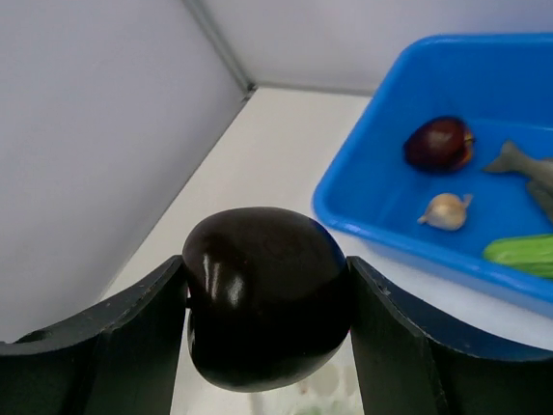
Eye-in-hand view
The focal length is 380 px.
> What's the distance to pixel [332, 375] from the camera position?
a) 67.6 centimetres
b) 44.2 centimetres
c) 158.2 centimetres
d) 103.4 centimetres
b
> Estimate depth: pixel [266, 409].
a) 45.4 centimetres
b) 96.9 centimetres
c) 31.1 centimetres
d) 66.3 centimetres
a
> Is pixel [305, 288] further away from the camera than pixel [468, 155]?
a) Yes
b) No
b
